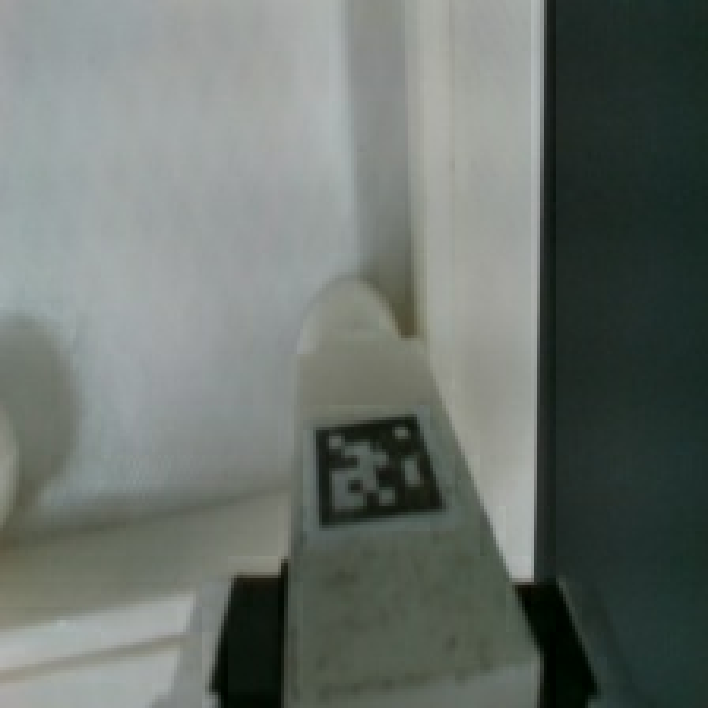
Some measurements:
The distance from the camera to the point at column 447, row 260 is 0.114 m.
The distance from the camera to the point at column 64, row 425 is 0.140 m.
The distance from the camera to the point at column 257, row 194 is 0.133 m.
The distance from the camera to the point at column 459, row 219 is 0.113 m.
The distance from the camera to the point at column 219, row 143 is 0.129 m.
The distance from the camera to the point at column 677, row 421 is 0.162 m.
